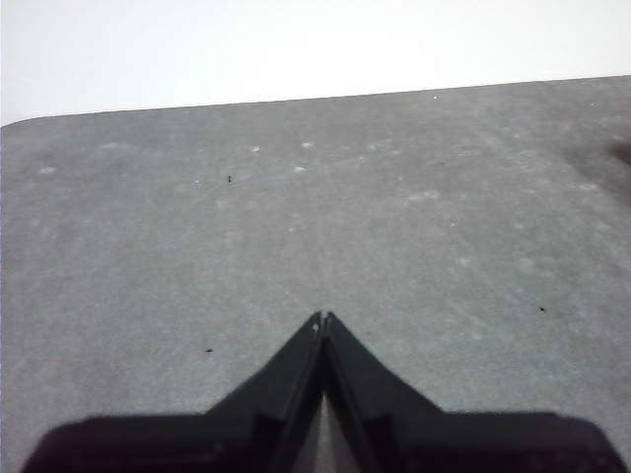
Find the distance between point (x=181, y=88) and the camera. Answer: Approximately 66.4 cm.
What depth does the camera see point (x=604, y=396) at? Answer: I'd say 24.0 cm.
Would you say point (x=86, y=138) lies more than 30 cm from where the camera is? Answer: Yes.
Say whether point (x=154, y=243) is located less than 90 cm from the camera that shot this. Answer: Yes.
Need depth of point (x=90, y=361) from the camera. Answer: Maybe 26.8 cm.
Give me the depth of point (x=609, y=139). Answer: It's about 53.1 cm away.
Kindly provide the distance between point (x=181, y=88) and point (x=90, y=361). Answer: 49.9 cm or so.
